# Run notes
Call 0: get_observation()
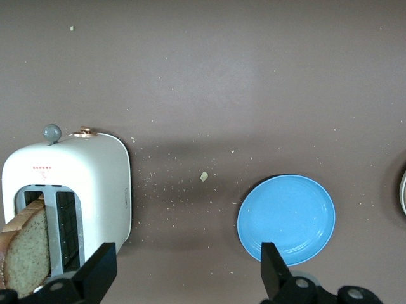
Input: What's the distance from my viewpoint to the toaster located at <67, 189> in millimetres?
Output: The picture puts the toaster located at <67, 189> at a depth of 327 mm.
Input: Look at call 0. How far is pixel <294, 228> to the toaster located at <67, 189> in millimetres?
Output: The segment joining pixel <294, 228> and the toaster located at <67, 189> has a length of 426 mm.
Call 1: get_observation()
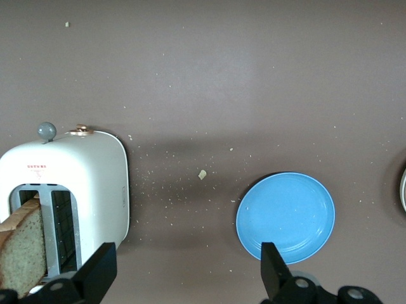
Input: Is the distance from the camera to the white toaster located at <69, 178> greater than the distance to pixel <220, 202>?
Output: no
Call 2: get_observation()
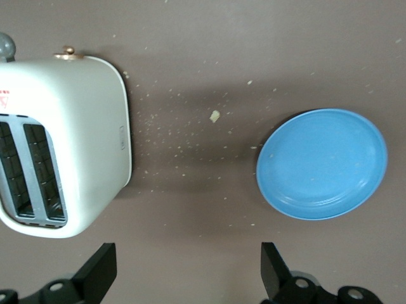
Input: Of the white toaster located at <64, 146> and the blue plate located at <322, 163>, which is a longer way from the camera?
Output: Of the white toaster located at <64, 146> and the blue plate located at <322, 163>, the camera is farther from the blue plate.
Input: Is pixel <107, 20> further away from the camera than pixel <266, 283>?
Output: yes
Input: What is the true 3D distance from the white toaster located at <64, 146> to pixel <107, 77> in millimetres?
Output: The segment joining the white toaster located at <64, 146> and pixel <107, 77> has a length of 138 mm.
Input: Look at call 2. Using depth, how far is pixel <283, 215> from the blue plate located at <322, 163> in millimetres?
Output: The distance from pixel <283, 215> to the blue plate located at <322, 163> is 122 mm.
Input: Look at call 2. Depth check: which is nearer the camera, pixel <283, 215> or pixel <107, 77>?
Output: In the depth comparison of pixel <283, 215> and pixel <107, 77>, the closer one is pixel <107, 77>.
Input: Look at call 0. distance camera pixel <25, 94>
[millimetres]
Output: The scene depth at pixel <25, 94> is 453 mm.
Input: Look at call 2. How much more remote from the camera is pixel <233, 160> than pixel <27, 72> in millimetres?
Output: The depth gap between pixel <27, 72> and the farther pixel <233, 160> is 175 mm.
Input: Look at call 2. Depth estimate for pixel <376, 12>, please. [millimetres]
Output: Pixel <376, 12> has a depth from the camera of 323 mm.
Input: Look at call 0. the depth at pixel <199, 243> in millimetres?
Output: Pixel <199, 243> is at a depth of 518 mm.
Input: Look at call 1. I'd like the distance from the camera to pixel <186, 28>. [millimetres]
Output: The camera is separated from pixel <186, 28> by 433 mm.
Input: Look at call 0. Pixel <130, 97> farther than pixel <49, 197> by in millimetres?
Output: Along the viewing axis, pixel <130, 97> lies beyond pixel <49, 197> by 130 mm.
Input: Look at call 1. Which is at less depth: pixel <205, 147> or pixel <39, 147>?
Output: Comparing pixel <205, 147> and pixel <39, 147>, the smaller distance from the camera belongs to pixel <39, 147>.
